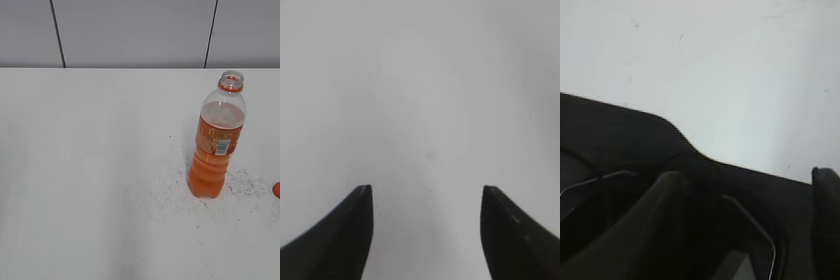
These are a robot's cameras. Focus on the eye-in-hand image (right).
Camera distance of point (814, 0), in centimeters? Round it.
I'd estimate 30 centimeters.
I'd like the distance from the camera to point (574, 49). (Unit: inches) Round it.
The depth is 14 inches.
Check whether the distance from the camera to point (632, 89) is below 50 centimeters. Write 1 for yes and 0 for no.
1
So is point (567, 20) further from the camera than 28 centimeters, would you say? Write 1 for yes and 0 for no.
1
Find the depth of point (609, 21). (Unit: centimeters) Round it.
Point (609, 21) sits about 35 centimeters away.
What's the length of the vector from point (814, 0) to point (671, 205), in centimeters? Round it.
Around 25 centimeters.
